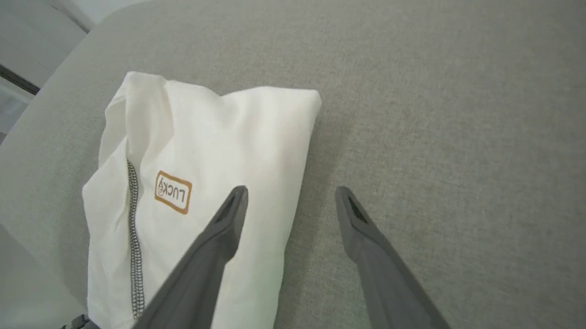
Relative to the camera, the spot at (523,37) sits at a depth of 192 millimetres.
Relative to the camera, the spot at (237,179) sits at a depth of 146 millimetres.
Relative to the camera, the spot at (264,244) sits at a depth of 138 millimetres.
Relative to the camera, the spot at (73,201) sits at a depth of 242 millimetres.
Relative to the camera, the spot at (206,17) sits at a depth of 342 millimetres.
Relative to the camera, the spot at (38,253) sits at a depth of 243 millimetres.
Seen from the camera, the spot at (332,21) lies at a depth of 257 millimetres.
